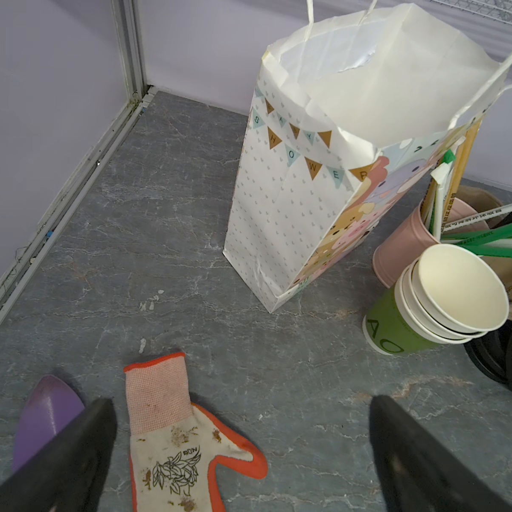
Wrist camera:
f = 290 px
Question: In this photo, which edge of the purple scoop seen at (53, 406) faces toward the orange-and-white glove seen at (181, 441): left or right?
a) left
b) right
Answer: b

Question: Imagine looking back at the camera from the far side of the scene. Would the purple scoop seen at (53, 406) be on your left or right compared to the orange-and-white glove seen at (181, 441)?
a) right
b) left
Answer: a

